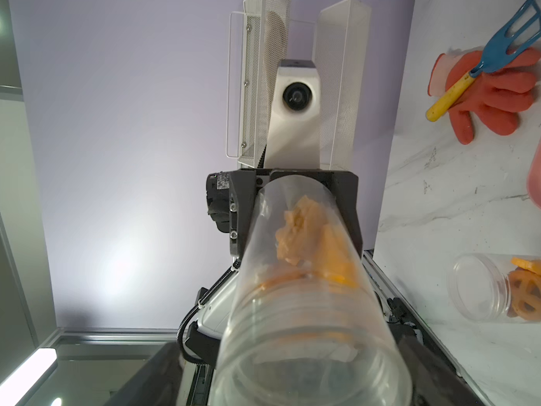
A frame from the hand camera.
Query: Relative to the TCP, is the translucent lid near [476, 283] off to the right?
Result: yep
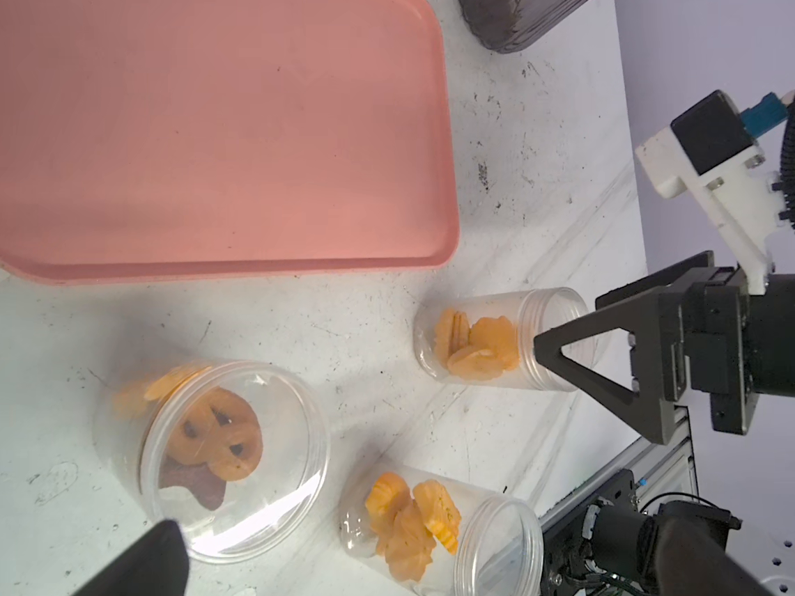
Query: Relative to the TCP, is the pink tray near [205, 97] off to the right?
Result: nope
